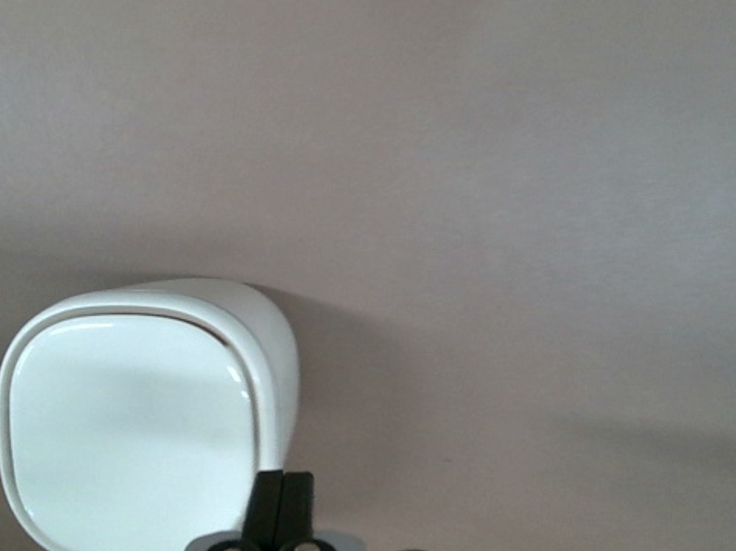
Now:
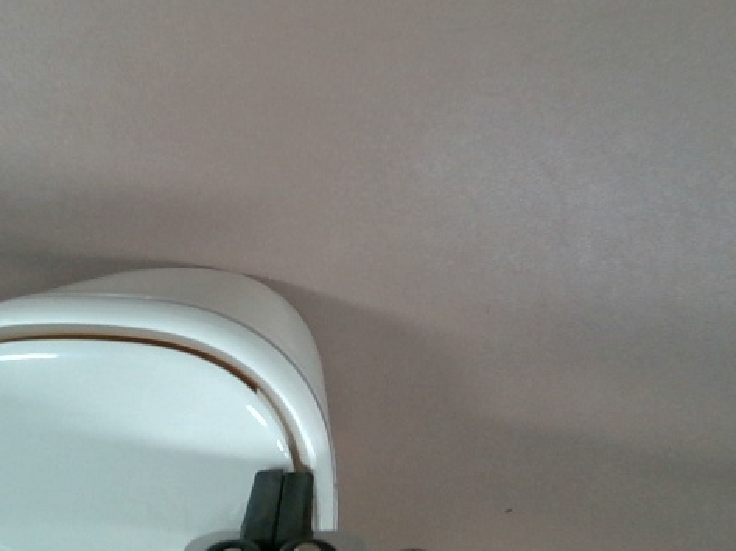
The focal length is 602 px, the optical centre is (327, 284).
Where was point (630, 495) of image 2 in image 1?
[546, 449]
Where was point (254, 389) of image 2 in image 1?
[226, 345]
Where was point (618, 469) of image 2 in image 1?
[534, 428]
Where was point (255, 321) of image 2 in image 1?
[240, 310]
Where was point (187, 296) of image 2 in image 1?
[194, 294]
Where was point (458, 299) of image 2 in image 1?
[401, 298]
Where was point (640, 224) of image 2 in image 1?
[537, 238]
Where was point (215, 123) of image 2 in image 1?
[220, 175]
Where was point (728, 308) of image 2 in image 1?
[613, 300]
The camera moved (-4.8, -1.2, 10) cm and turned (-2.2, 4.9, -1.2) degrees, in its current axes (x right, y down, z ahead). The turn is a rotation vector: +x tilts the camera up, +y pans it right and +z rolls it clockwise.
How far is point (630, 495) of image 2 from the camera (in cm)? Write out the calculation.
Match in image 1: (546, 449)
Lens distortion: small
With the camera's turn undone = (546, 449) rotated by (2.2, -4.9, 1.2) degrees = (484, 424)
Parallax in x = 484 - 630 = -146 px
Pixels from centre = 484 - 327 = 157 px
Depth = (focal length * move right - pixels from centre * move ahead) / parallax = (602 * (-4.8) - 157 * 10) / (-146) = (-2889.6 - 1570) / (-146) = -4459.6 / (-146) = 30.5 cm
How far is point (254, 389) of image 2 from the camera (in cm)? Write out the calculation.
Match in image 1: (226, 345)
Lens distortion: small
With the camera's turn undone = (226, 345) rotated by (2.2, -4.9, 1.2) degrees = (172, 320)
Parallax in x = 172 - 254 = -82 px
Pixels from centre = 172 - 327 = -155 px
Depth = (focal length * move right - pixels from centre * move ahead) / parallax = (602 * (-4.8) - (-155) * 10) / (-82) = (-2889.6 - (-1550)) / (-82) = -1339.6 / (-82) = 16.3 cm
